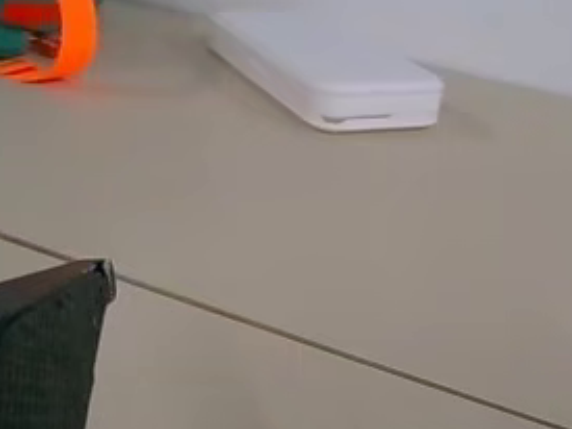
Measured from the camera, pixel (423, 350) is 24 centimeters away.
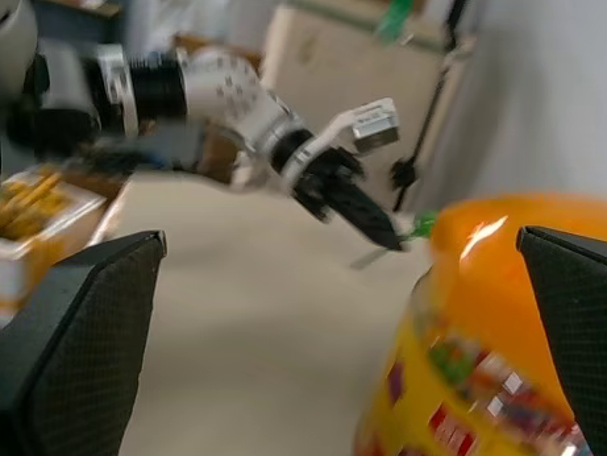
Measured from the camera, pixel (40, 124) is 38 centimeters away.
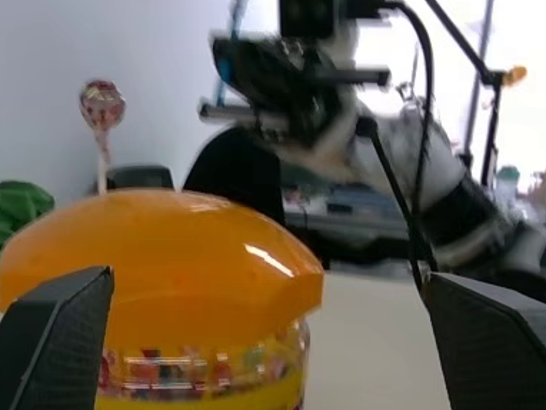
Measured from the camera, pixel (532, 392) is 7 centimeters away.
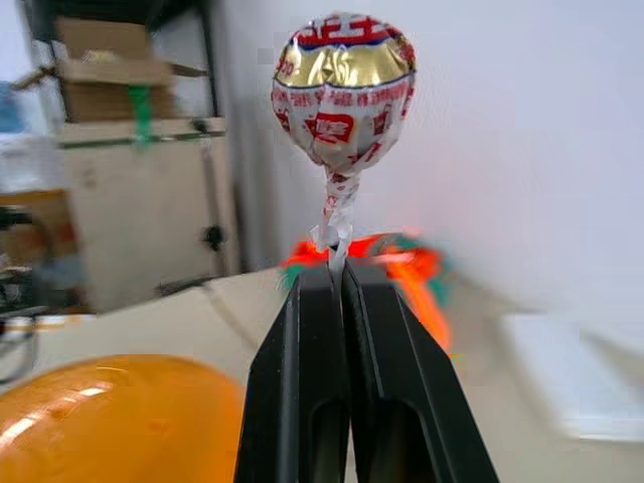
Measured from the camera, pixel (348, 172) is 9 centimeters away.
